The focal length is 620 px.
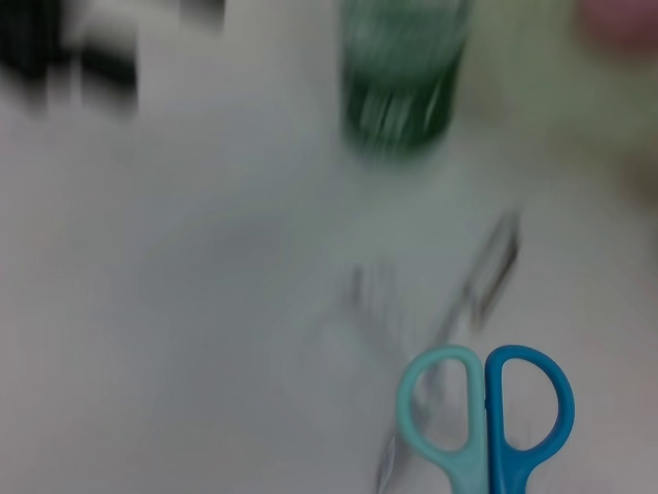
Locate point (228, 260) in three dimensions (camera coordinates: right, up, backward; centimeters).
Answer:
(-6.4, -0.7, -36.9)

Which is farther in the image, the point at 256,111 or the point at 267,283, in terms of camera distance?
the point at 256,111

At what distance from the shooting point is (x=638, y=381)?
1.007 ft

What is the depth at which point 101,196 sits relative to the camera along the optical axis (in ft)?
1.34

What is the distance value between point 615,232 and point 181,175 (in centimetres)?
26.8

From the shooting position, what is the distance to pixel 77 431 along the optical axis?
0.32 metres

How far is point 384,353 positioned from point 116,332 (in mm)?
149

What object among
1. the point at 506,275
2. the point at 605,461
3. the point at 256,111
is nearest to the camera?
the point at 605,461

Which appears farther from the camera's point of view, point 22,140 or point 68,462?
point 22,140

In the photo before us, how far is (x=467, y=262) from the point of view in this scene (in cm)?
35.3

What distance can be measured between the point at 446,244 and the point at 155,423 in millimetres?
185

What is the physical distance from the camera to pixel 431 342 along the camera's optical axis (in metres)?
0.33

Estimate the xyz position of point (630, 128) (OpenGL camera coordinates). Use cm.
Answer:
(18.7, 7.6, -39.8)

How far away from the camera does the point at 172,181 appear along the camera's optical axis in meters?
0.41

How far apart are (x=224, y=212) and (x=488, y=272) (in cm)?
16.4

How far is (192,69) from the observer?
474 mm

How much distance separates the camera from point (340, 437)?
0.30m

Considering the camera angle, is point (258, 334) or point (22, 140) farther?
point (22, 140)

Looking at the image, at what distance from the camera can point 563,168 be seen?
1.256 feet

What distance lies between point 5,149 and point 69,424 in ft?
0.74

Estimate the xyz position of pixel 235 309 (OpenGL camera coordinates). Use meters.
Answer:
(-0.056, -0.034, -0.350)

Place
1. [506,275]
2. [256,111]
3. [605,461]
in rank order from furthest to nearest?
[256,111]
[506,275]
[605,461]

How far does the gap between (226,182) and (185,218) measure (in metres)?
0.04
